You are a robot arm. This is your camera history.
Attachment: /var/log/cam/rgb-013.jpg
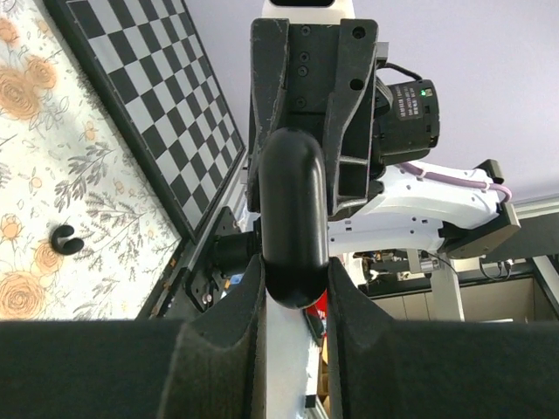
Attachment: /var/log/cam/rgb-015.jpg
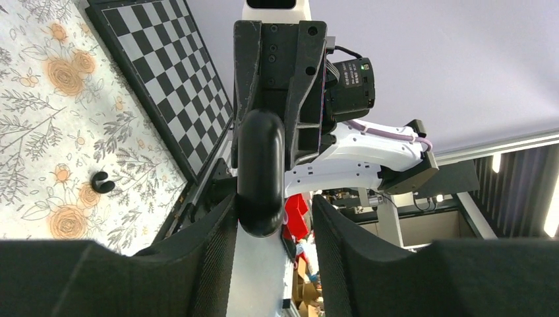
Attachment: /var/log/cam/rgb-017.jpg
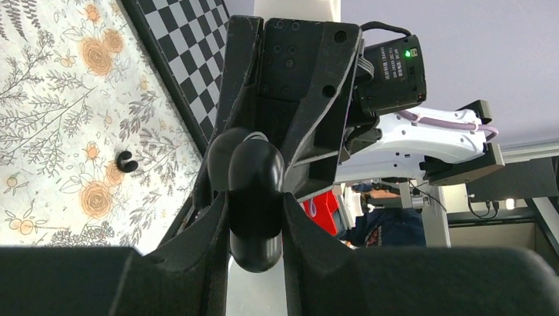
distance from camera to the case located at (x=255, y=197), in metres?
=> 0.132 meters
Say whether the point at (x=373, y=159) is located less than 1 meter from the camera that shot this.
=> yes
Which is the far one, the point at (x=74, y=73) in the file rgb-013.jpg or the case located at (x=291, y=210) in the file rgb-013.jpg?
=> the point at (x=74, y=73) in the file rgb-013.jpg
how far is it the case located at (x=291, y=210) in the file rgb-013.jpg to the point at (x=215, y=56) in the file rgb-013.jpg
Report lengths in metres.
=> 0.652 meters
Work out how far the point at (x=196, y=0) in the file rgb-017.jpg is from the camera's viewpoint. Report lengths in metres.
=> 0.591 meters
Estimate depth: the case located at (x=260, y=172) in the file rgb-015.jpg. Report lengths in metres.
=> 0.134 meters
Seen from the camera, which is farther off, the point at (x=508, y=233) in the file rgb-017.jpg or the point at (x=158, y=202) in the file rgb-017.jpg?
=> the point at (x=508, y=233) in the file rgb-017.jpg
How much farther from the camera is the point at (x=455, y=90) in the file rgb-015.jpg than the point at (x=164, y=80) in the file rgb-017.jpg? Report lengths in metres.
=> 0.253 meters
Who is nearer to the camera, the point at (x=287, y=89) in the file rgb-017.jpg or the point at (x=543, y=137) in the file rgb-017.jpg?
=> the point at (x=287, y=89) in the file rgb-017.jpg
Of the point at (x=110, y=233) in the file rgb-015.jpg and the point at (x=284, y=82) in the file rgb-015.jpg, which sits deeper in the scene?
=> the point at (x=110, y=233) in the file rgb-015.jpg
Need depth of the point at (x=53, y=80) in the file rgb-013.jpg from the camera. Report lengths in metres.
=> 0.376 meters
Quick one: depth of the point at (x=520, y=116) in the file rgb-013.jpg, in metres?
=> 0.711 meters
